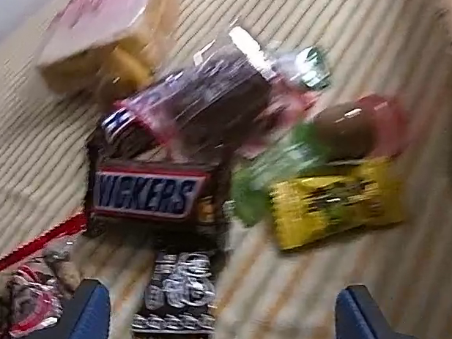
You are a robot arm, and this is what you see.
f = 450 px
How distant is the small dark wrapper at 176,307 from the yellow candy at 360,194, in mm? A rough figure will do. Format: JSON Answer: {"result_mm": 78}
